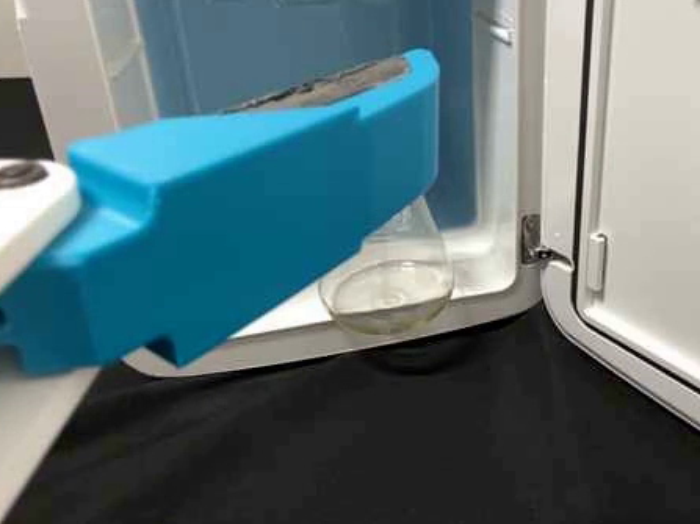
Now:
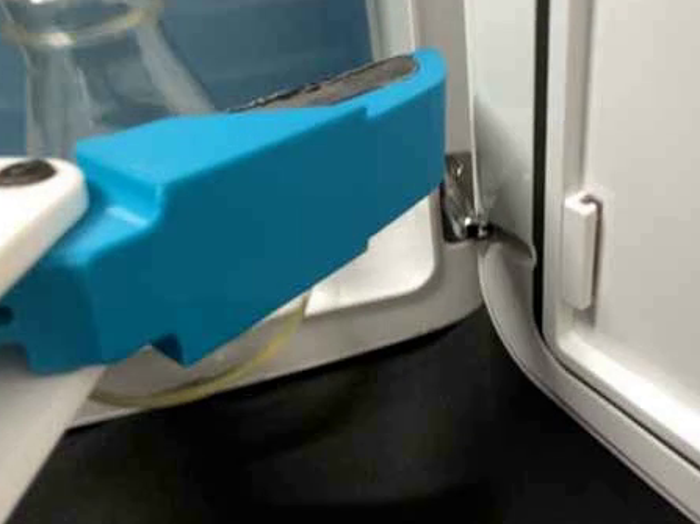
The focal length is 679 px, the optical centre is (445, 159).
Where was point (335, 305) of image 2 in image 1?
[462, 296]
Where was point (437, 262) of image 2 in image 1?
[517, 274]
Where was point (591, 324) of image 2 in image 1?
[602, 299]
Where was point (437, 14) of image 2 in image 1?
[528, 146]
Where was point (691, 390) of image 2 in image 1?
[649, 326]
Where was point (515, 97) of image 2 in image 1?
[566, 186]
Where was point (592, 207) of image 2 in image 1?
[602, 239]
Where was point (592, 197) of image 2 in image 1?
[602, 234]
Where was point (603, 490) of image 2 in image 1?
[608, 387]
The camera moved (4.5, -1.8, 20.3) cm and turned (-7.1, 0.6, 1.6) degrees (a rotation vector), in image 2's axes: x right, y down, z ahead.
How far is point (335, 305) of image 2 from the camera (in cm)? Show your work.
In image 1: (462, 296)
Lens distortion: small
Corrected for the turn = (462, 296) rotated by (7.1, -0.6, -1.6) degrees = (457, 210)
Parallax in x = 457 - 335 = 122 px
Pixels from centre = 457 - 445 = 12 px
Depth = (focal length * move right - pixels from centre * move ahead) / parallax = (679 * 4.5 - 12 * 20.3) / 122 = (3055.5 - 243.6) / 122 = 2811.9 / 122 = 23.0 cm
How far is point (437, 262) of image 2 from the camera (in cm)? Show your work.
In image 1: (517, 274)
Lens distortion: small
Corrected for the turn = (517, 274) rotated by (7.1, -0.6, -1.6) degrees = (511, 187)
Parallax in y = 187 - 262 = -75 px
Pixels from centre = 187 - 159 = 28 px
Depth = (focal length * move down - pixels from centre * move ahead) / parallax = (679 * (-1.8) - 28 * 20.3) / (-75) = (-1222.2 - 568.4) / (-75) = -1790.6 / (-75) = 23.9 cm
